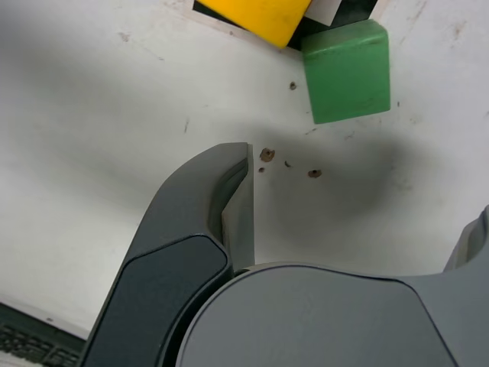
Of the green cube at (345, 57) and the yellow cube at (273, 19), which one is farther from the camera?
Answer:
the green cube
